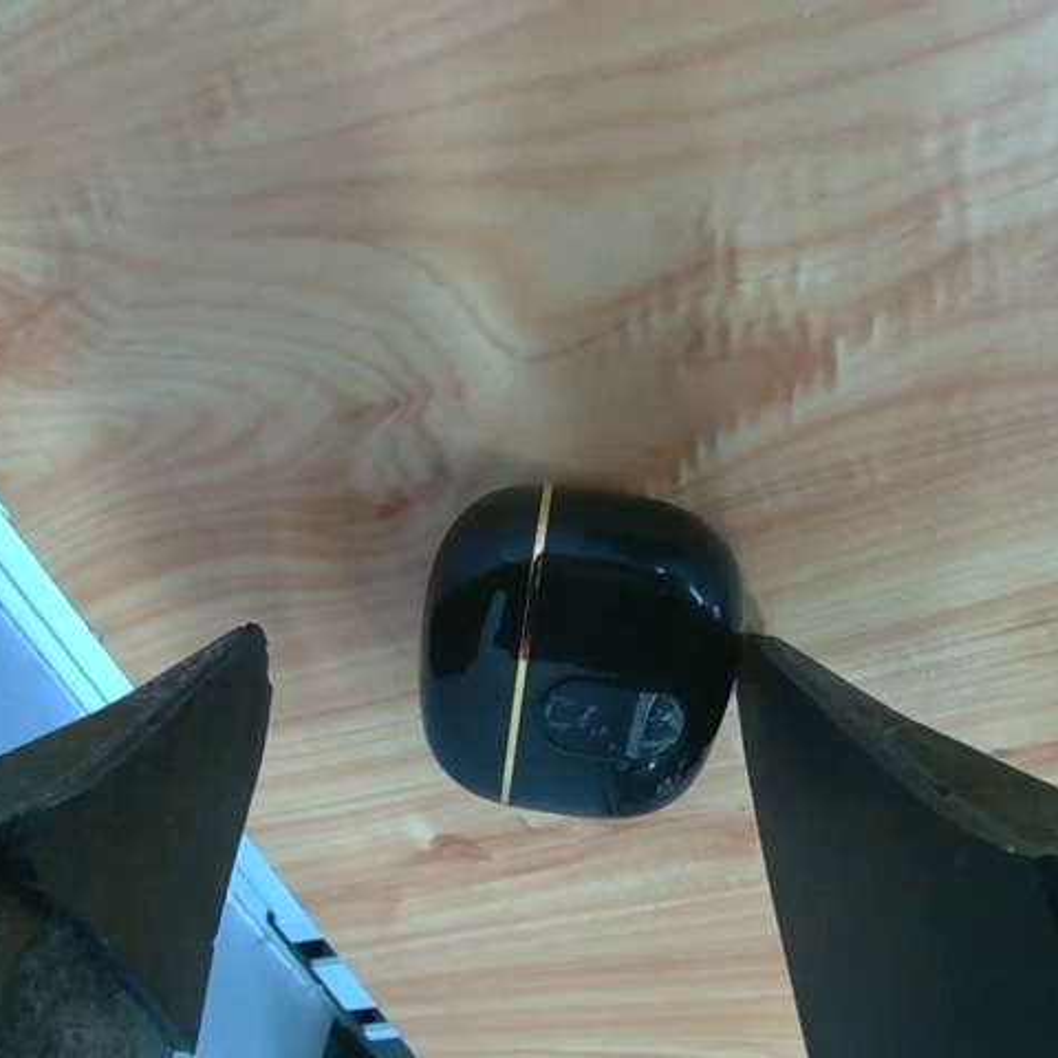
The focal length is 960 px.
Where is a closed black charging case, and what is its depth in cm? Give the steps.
Position in the image: (583, 649)
Edges: (422, 628), (735, 675)
Size in the image = √((735 − 422)² + (675 − 628)²) = 317 px
Physical size ≈ 4.4 cm
Distance from the camera = focal length × physical size / size in the image = 960 × 4.4 / 317 = 13.3 cm
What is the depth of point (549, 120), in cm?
11.5
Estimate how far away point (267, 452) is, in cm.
14.5
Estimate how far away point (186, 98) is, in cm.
11.9
